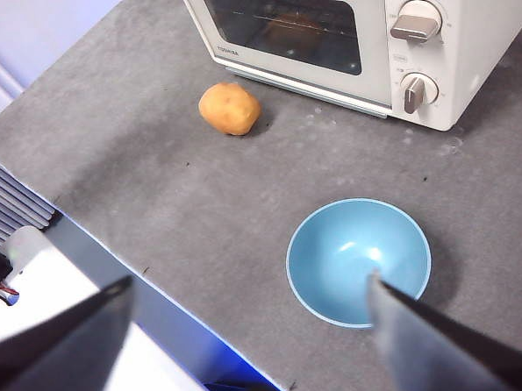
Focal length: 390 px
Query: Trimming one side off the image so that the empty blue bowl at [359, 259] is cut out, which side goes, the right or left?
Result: right
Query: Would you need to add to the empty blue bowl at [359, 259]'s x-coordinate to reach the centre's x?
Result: no
